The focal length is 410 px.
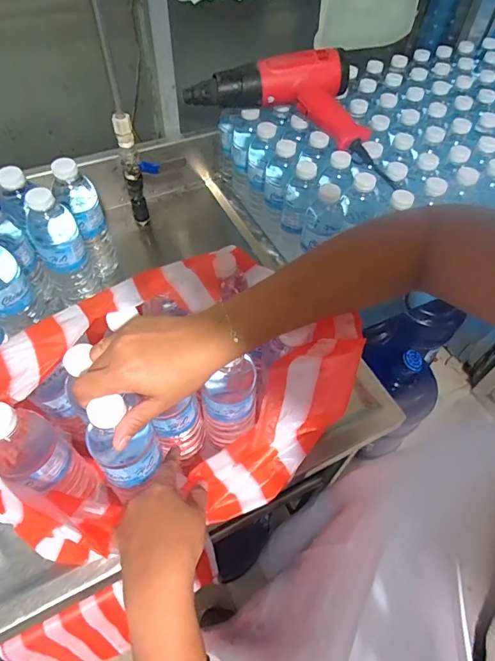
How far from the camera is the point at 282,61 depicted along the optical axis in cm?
65.1

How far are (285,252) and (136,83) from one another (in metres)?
0.400

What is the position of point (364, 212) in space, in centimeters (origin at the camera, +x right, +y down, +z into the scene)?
(19.6, -19.6, 69.1)

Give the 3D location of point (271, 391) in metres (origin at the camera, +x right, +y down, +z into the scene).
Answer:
(0.023, 0.059, 0.399)

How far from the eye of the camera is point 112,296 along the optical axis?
414 mm

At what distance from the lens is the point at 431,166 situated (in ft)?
2.107

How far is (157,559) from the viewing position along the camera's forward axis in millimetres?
311

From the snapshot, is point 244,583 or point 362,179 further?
point 244,583

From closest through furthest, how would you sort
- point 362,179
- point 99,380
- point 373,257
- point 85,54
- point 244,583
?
point 99,380, point 373,257, point 362,179, point 85,54, point 244,583

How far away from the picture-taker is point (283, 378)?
15.54 inches

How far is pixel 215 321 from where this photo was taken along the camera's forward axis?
35.3 cm

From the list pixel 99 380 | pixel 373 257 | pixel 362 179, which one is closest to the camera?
pixel 99 380

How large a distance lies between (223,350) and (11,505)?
207 mm

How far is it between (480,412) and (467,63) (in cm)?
119.4

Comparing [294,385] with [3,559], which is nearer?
[294,385]

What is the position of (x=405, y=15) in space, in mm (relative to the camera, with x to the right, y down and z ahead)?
(322, -642, 846)

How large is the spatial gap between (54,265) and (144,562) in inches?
16.01

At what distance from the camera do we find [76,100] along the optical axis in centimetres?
72.4

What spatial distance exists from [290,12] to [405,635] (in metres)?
1.110

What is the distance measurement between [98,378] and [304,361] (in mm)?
176

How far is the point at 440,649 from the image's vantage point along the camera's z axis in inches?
8.06

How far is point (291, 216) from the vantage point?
2.190ft

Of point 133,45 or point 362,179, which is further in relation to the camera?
point 133,45
